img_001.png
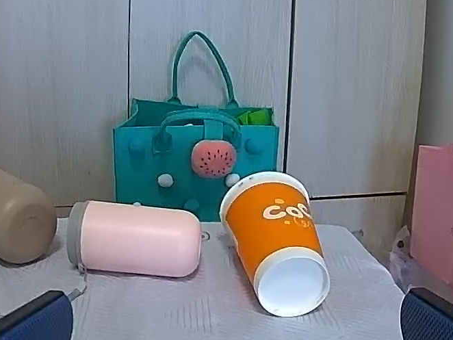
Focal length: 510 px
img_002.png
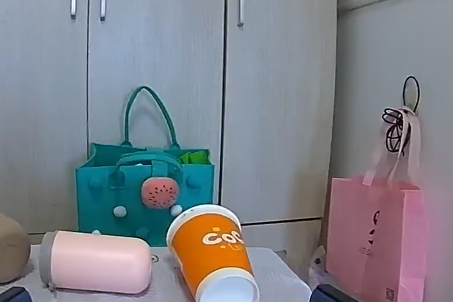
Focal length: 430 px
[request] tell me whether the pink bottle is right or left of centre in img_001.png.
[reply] left
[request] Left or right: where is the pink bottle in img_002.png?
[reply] left
